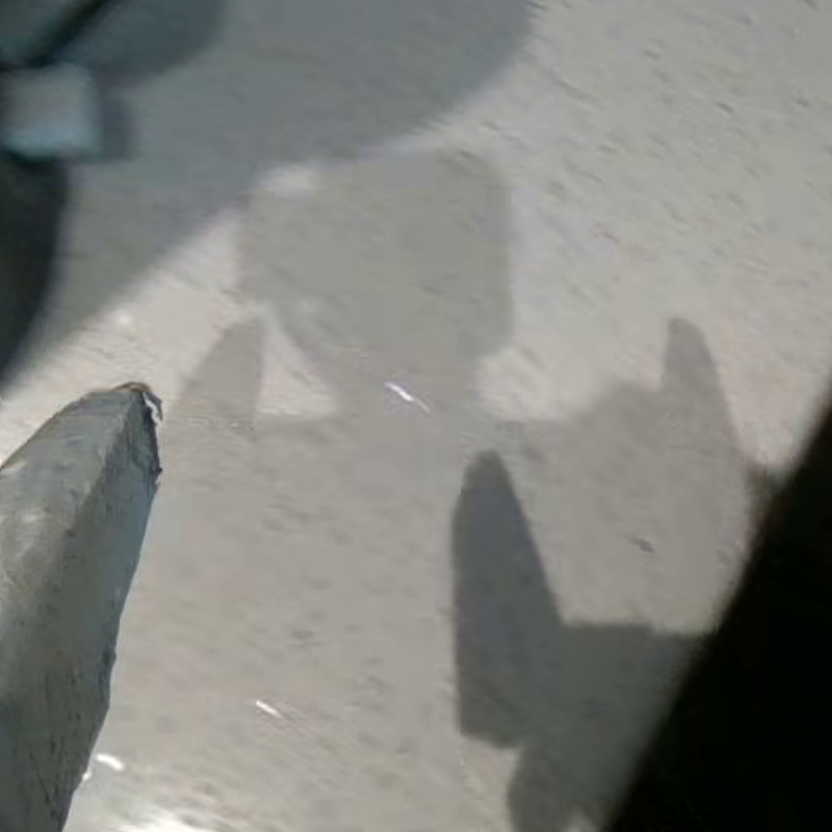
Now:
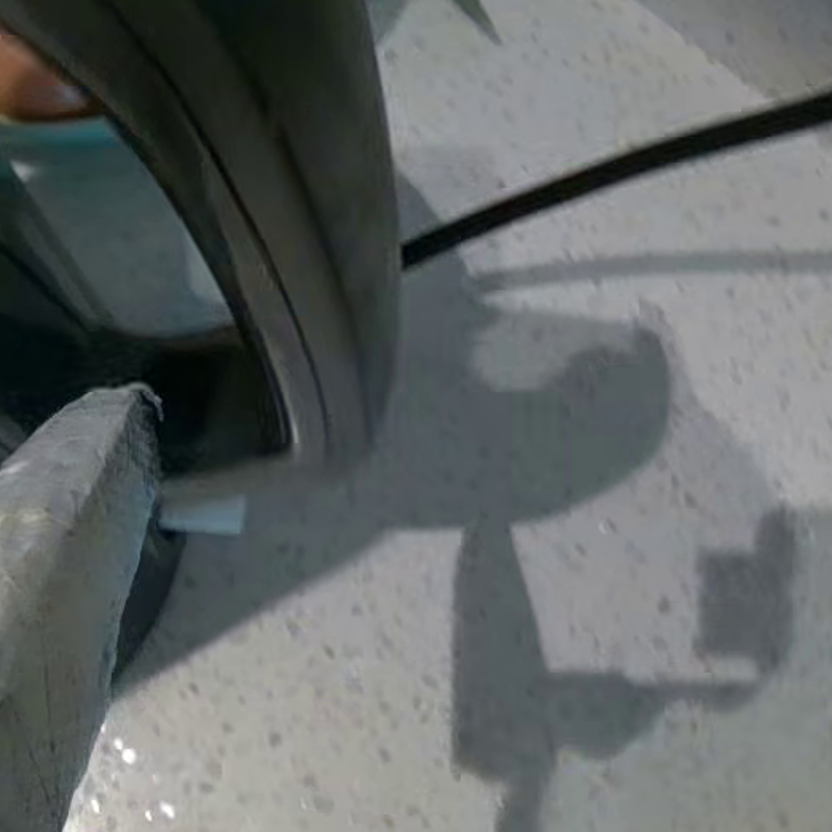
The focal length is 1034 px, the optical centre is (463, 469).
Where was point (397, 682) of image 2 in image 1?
[308, 329]
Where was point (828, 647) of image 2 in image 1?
[734, 220]
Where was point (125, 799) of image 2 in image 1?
hidden
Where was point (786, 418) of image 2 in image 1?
[658, 14]
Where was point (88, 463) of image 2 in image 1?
on the gripper
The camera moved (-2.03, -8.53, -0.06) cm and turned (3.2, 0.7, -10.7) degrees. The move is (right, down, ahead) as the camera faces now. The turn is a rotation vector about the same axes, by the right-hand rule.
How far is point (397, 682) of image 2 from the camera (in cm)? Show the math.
Same point in image 1: (308, 329)
Lens distortion: small
Without the rotation = (308, 329) rotated by (-3.2, -0.7, 10.7) degrees = (319, 360)
Shift in y = 360 - 682 = -322 px
Pixels from centre = 360 - 469 = -109 px
Depth = (focal length · move down - pixels from centre · move ahead) / shift = (1034 · (-8.53) - (-109) · (-0.06)) / (-322) = (-8820.02 - 6.54) / (-322) = -8826.56 / (-322) = 27.4 cm
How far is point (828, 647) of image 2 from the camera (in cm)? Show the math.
Same point in image 1: (734, 220)
Lens distortion: small
Without the rotation = (734, 220) rotated by (-3.2, -0.7, 10.7) degrees = (753, 333)
Shift in y = 333 - 647 = -314 px
Pixels from centre = 333 - 469 = -136 px
Depth = (focal length · move down - pixels from centre · move ahead) / shift = (1034 · (-8.53) - (-136) · (-0.06)) / (-314) = (-8820.02 - 8.16) / (-314) = -8828.18 / (-314) = 28.1 cm
